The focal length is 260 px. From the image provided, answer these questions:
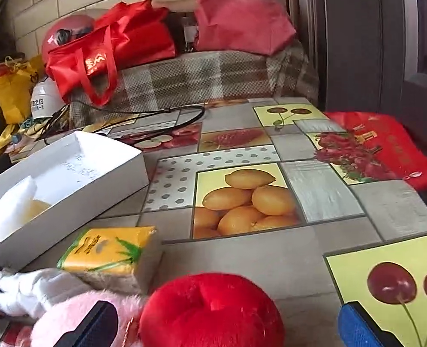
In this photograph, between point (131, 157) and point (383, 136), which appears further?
point (383, 136)

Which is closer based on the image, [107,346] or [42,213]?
[107,346]

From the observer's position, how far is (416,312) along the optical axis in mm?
107

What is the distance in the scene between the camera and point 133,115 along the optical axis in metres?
0.605

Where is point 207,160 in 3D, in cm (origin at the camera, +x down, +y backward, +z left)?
(-1.6, -32.5, 0.8)

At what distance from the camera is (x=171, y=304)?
0.100m

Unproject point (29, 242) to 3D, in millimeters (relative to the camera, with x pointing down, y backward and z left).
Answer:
(53, -194, 171)

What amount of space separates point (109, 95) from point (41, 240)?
53.8 centimetres

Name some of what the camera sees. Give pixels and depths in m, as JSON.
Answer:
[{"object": "red ball-shaped cushion", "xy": [210, 334], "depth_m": 0.082}, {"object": "red bag", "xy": [380, 149], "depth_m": 0.499}, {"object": "yellow tissue pack", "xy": [111, 253], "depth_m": 0.159}]

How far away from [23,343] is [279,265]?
0.645ft

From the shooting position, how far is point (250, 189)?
254mm

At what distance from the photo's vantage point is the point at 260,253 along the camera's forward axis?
0.587 feet

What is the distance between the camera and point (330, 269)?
0.154 m

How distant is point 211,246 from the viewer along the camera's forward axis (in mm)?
194

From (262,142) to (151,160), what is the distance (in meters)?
0.149

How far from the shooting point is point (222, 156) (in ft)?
1.080

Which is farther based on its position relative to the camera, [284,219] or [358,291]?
[284,219]

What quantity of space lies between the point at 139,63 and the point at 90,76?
137 mm
